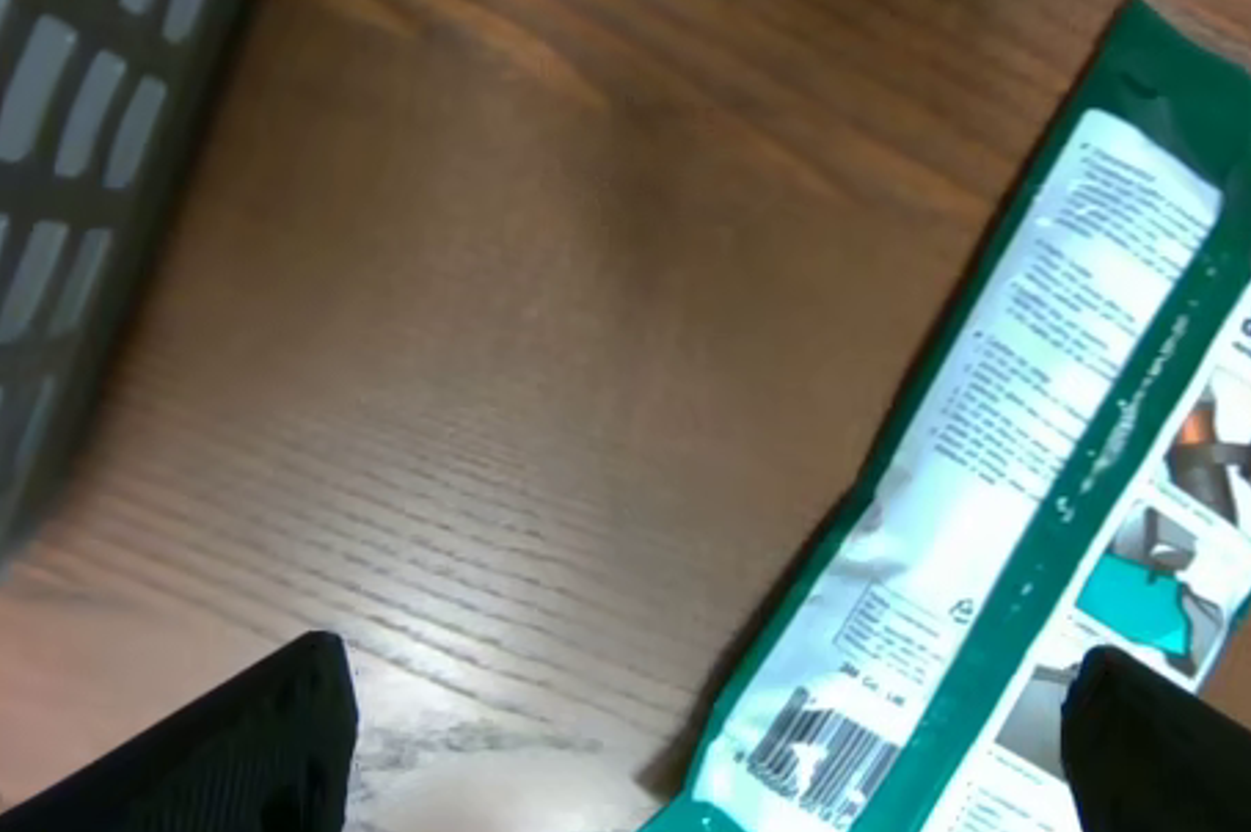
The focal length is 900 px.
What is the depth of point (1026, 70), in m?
0.28
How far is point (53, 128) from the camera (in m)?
0.18
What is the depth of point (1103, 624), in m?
0.27
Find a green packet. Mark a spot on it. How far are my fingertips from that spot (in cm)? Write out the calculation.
Where the fingertips would meet: pixel (705, 695), depth ≈ 9.5 cm
Green packet: pixel (1194, 296), depth ≈ 27.4 cm
Forward = object depth - fingertip depth = 27.4 - 9.5 = 17.9 cm
Right of the fingertips ≈ 14.9 cm
Down from the fingertips ≈ -5.9 cm
Distance = √(forward² + right² + down²) = √(17.9² + 14.9² + (-5.9)²) = 24.0 cm
